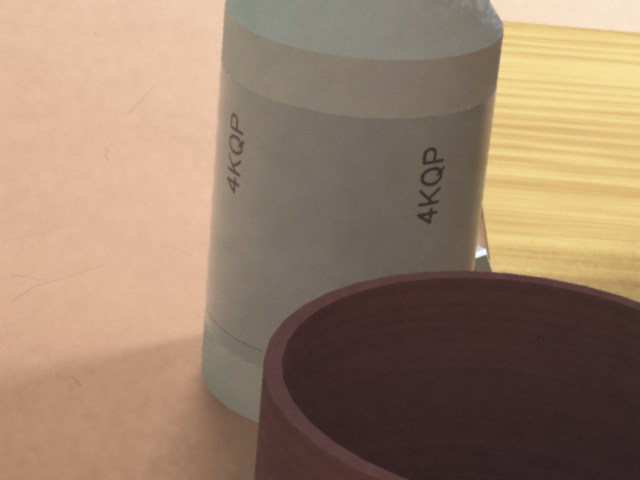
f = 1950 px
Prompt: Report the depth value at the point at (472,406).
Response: 0.375 metres

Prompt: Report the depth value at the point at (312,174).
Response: 0.437 metres

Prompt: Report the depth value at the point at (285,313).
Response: 0.452 metres

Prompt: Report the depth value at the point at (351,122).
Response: 0.430 metres

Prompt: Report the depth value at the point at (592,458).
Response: 0.373 metres

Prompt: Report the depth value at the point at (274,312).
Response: 0.454 metres

